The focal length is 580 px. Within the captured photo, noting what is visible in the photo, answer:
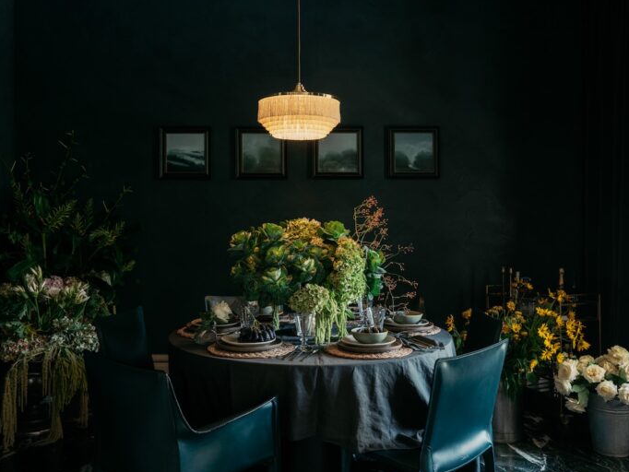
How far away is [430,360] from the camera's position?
2350mm

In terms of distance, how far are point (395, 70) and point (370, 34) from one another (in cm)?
33

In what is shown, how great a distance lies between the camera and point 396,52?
4388 millimetres

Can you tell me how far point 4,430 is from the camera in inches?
131

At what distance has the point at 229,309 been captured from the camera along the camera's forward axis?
283 centimetres

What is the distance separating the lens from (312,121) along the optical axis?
2.96m

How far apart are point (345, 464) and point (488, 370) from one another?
66 centimetres

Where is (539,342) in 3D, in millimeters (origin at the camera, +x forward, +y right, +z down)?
(3451, 1325, 625)

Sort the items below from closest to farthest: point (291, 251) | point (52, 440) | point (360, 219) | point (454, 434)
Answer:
point (454, 434), point (291, 251), point (52, 440), point (360, 219)

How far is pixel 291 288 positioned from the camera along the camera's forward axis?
8.05ft

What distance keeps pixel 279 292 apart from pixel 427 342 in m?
0.68

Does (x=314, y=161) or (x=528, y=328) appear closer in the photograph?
(x=528, y=328)

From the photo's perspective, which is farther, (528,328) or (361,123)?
(361,123)

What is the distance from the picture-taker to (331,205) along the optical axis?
442 cm

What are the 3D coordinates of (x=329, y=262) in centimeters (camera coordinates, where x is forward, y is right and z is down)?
(251, 7, 11)

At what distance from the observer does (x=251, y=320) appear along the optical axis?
99.5 inches

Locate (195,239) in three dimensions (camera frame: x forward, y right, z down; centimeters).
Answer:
(446, -91, 2)

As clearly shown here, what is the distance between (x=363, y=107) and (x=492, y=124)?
99cm

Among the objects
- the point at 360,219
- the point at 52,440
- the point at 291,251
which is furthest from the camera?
the point at 360,219

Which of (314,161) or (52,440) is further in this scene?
(314,161)

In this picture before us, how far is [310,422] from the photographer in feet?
7.25

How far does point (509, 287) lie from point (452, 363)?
2.57 metres

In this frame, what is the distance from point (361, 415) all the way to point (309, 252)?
0.69 meters
